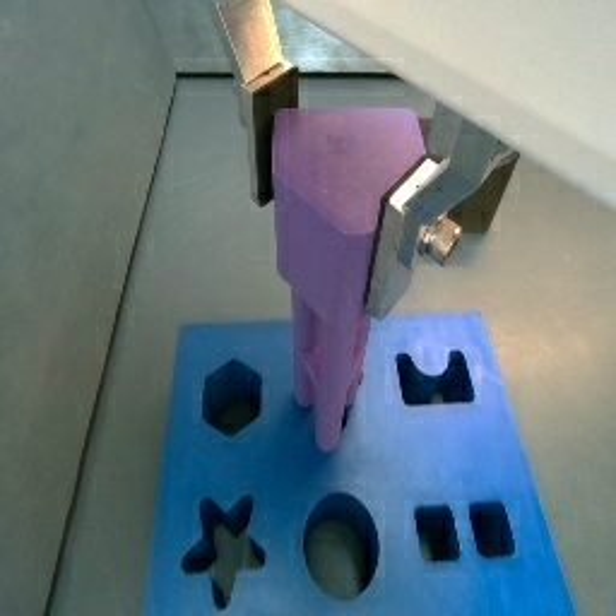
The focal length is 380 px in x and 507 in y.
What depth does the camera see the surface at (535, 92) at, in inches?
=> About 2.4 inches
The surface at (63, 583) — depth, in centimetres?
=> About 24.5 centimetres
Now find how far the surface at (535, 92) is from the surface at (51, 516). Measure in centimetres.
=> About 30.7 centimetres
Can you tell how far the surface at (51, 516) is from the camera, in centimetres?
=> About 24.9 centimetres
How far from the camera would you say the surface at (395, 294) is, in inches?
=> About 5.3 inches
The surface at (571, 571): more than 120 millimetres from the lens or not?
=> Yep
